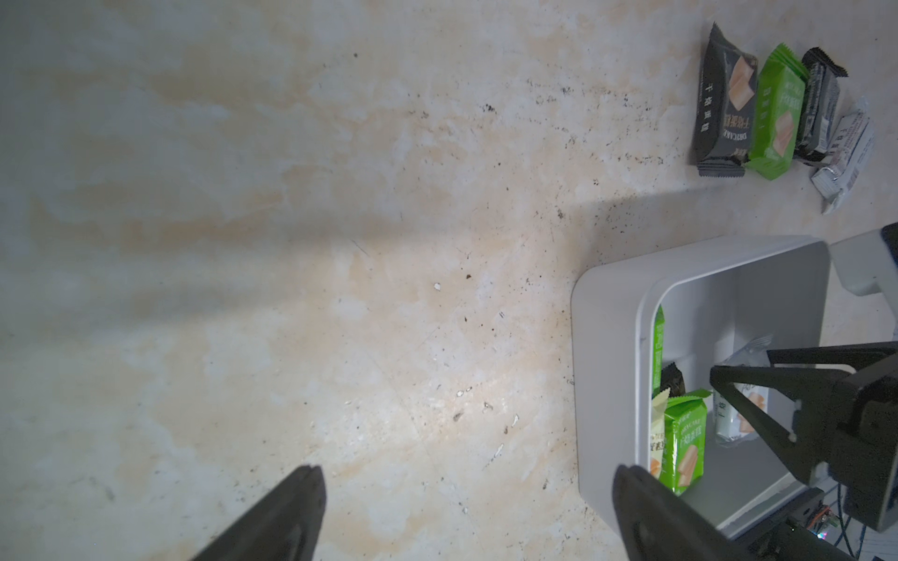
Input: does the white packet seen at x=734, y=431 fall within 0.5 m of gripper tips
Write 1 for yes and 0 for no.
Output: 1
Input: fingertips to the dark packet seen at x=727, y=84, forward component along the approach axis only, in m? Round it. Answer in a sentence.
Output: The gripper's remaining advance to be level with the dark packet seen at x=727, y=84 is 0.19 m.
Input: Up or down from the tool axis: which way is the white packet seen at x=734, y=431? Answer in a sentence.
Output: To aim directly at the white packet seen at x=734, y=431, the end effector must shift, in its own frame, down.
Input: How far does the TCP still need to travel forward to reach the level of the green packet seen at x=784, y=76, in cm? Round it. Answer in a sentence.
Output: The forward distance from the fingertips along the approach axis to the green packet seen at x=784, y=76 is 22 cm.
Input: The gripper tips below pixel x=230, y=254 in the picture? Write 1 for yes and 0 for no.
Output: 1.
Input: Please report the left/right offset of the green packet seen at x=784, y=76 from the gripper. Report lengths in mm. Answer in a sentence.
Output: The left-right offset of the green packet seen at x=784, y=76 with respect to the end effector is 250 mm right.
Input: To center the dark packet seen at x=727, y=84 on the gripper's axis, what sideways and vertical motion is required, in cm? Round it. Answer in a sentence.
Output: The alignment correction needed for the dark packet seen at x=727, y=84 in gripper coordinates is 19 cm right and 11 cm up.
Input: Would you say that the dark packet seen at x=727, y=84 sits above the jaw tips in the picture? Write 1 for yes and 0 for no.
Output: 1.
